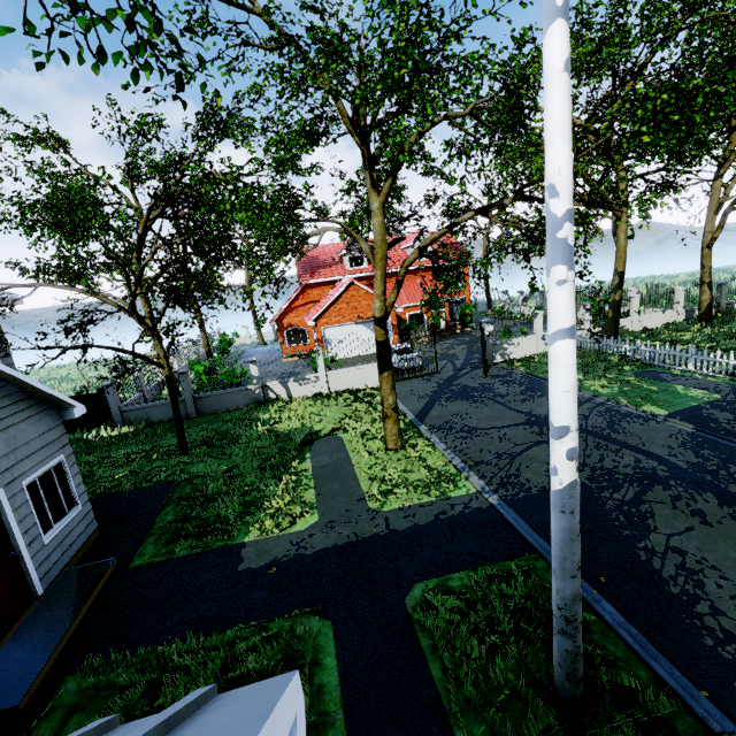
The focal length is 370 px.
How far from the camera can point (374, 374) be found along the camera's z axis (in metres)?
19.9

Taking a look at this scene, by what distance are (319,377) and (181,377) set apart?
6636 millimetres

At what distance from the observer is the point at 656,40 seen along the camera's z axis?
1598 cm

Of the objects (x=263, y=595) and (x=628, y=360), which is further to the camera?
(x=628, y=360)

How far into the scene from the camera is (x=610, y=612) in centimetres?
571

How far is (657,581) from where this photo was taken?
6.09 m

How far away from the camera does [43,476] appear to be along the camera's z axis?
7.70 metres

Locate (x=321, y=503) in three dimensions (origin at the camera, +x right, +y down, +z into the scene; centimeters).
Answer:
(-120, 347, 945)

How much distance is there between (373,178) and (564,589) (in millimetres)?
10528

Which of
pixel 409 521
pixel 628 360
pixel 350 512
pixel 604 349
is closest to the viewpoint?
pixel 409 521

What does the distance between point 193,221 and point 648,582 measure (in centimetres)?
2547

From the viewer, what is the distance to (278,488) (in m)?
10.4

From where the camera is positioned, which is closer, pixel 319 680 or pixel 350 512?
pixel 319 680

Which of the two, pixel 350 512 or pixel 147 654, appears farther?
pixel 350 512

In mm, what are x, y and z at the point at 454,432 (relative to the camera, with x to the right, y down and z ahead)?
(3017, 2258, 12789)

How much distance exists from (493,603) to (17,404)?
962 cm

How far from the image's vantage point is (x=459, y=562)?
22.8ft

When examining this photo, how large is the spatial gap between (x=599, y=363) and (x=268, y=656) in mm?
17629

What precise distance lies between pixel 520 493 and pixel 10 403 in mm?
11030

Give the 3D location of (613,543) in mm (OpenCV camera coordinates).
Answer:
(4676, 3340, 7008)

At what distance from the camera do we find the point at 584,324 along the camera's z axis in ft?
72.7

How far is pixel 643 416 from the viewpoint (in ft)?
39.7

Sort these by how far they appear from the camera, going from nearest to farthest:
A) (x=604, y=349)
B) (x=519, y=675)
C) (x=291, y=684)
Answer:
1. (x=291, y=684)
2. (x=519, y=675)
3. (x=604, y=349)
